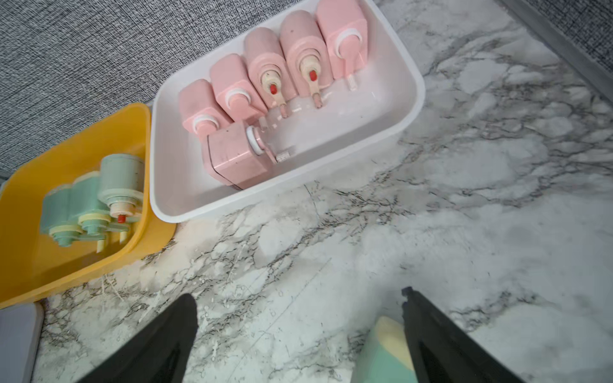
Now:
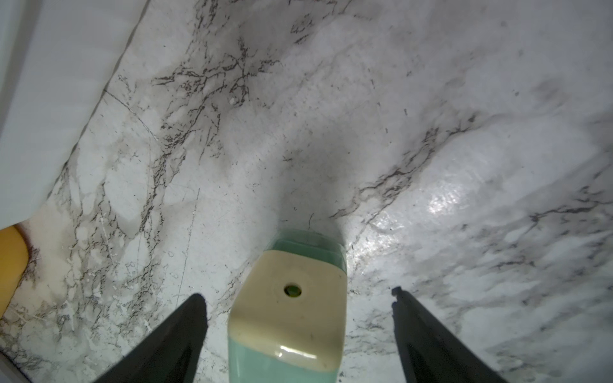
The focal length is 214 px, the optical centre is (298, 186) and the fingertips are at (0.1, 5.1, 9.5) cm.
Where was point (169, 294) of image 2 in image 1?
[257, 327]
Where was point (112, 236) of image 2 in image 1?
[243, 259]
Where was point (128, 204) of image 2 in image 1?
[272, 244]
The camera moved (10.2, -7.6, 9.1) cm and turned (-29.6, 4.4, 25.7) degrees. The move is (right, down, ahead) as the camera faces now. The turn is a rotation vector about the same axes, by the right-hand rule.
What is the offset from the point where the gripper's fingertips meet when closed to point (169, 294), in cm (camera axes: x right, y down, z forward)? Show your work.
Same point in image 1: (257, 327)
Lens distortion: small
Corrected for the turn = (257, 327) rotated by (29.6, -4.4, -25.7) degrees = (281, 210)
Parallax in x = 281 - 169 = 112 px
Pixels from centre = 281 - 298 = -17 px
Depth = (focal length * move right - pixels from centre * move ahead) / parallax = (214 * 10.2 - (-17) * 9.1) / 112 = (2182.8 - (-154.7)) / 112 = 2337.5 / 112 = 20.9 cm
Right of the camera ~ -12.6 cm
Down from the camera ~ 9.9 cm
Offset = (right, down, depth) - fingertips = (-12.6, 9.9, 20.9) - (0.1, 5.1, 9.5) = (-12.7, 4.8, 11.4) cm
Between the fingers? no
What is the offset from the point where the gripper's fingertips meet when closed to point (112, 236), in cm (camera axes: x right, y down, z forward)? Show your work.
Same point in image 1: (243, 259)
Lens distortion: small
Corrected for the turn = (243, 259) rotated by (29.6, -4.4, -25.7) degrees = (241, 169)
Parallax in x = 241 - 112 = 129 px
Pixels from centre = 241 - 298 = -57 px
Depth = (focal length * move right - pixels from centre * move ahead) / parallax = (214 * 10.2 - (-57) * 9.1) / 129 = (2182.8 - (-518.7)) / 129 = 2701.5 / 129 = 20.9 cm
Right of the camera ~ -18.2 cm
Down from the camera ~ 4.6 cm
Offset = (right, down, depth) - fingertips = (-18.2, 4.6, 20.9) - (0.1, 5.1, 9.5) = (-18.3, -0.5, 11.4) cm
Between the fingers? no
